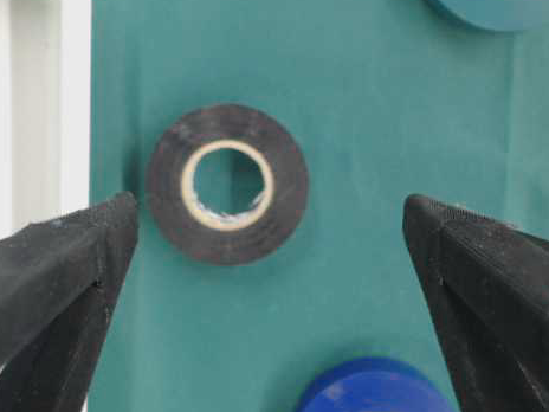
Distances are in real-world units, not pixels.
Query: distance point (308, 184) and point (522, 308)
Answer in a sentence.
Result: It's about 20.7 cm.
Query: Checking: how far is point (228, 90) from my camera right now? Tell me briefly.
Result: Maybe 32.4 cm.
Query: Could you figure out which of point (308, 184) and point (522, 308) is farther away? Answer in a sentence.
Result: Point (308, 184) is further away.
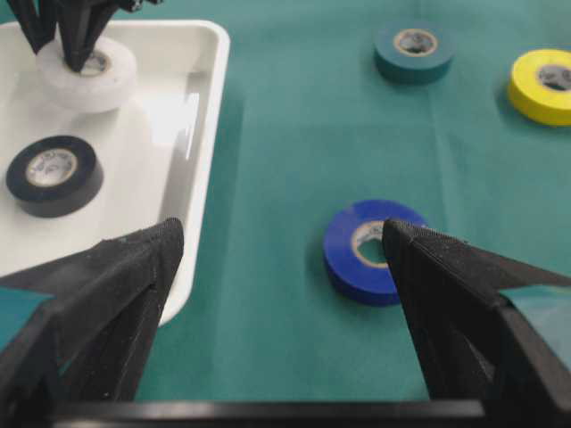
Query: distance point (107, 353) and point (433, 128)
Answer in a sentence.
Result: It's about 39.2 cm.
Query: Checking: how far is point (214, 341) from my camera right now? Tell me briefly.
Result: Maybe 36.8 cm.
Query: Could you figure out which of point (37, 352) and point (107, 353) is farther away? Answer in a sentence.
Result: Point (107, 353) is further away.
